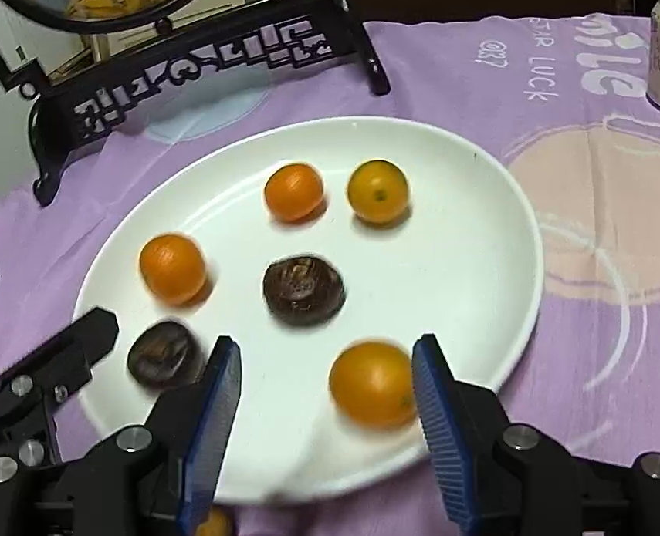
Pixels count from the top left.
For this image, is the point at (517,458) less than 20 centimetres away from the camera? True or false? True
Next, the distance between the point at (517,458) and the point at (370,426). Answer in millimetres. 112 millimetres
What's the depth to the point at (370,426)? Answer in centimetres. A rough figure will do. 18 centimetres
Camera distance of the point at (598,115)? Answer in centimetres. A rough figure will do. 31 centimetres
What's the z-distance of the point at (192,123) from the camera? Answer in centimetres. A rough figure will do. 47 centimetres
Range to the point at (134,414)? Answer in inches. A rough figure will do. 8 inches
